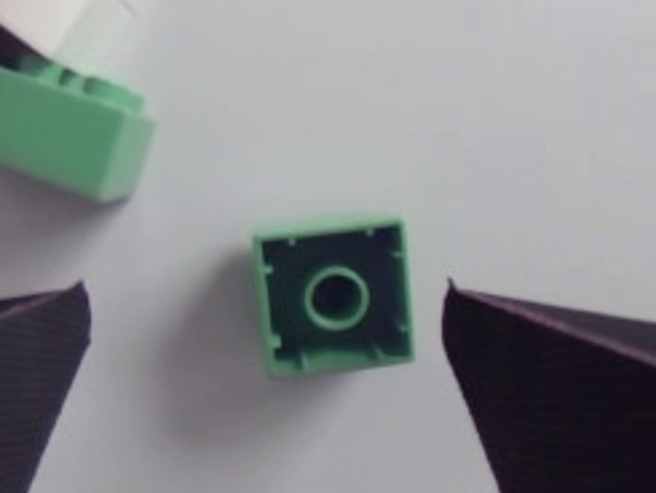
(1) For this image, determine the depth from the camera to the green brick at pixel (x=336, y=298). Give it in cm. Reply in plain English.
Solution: I'd say 13.2 cm.
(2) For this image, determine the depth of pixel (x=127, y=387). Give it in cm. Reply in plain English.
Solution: I'd say 14.7 cm.
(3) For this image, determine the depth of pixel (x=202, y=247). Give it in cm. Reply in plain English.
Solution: I'd say 14.4 cm.
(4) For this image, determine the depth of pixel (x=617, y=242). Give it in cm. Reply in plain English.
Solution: I'd say 15.4 cm.
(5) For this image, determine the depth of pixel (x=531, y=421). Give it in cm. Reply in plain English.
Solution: I'd say 8.3 cm.
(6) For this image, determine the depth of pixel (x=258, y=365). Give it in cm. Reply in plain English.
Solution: I'd say 14.9 cm.
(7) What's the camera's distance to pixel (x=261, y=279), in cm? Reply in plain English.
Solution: Estimated at 12.4 cm.
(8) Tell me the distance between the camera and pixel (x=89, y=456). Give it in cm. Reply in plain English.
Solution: Its depth is about 14.9 cm.
